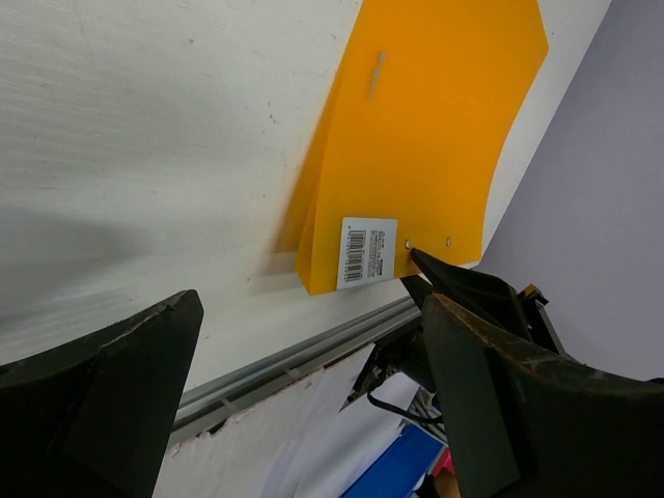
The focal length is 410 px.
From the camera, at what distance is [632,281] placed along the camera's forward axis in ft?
2.004

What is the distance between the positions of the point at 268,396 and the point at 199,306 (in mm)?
182

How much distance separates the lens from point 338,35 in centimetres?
18.8

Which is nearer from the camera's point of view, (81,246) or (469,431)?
(469,431)

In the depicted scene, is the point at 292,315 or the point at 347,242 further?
the point at 292,315

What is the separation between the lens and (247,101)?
0.166 meters

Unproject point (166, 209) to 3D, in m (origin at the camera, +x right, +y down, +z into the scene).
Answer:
(-0.063, -0.017, 0.161)

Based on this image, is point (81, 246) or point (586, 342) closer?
point (81, 246)

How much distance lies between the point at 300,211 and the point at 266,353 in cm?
10.8

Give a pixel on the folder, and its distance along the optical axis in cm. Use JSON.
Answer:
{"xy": [425, 135], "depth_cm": 29.6}

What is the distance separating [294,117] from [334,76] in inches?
1.21

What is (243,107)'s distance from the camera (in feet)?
0.543

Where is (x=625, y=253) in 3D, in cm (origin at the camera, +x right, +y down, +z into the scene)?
(45.7, 0.1, 61.1)

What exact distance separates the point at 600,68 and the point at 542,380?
71.0cm

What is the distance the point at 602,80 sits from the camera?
59.6 cm

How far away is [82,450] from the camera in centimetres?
7.8

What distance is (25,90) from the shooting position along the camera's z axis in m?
0.108

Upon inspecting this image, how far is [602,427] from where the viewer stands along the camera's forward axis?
5.2 centimetres
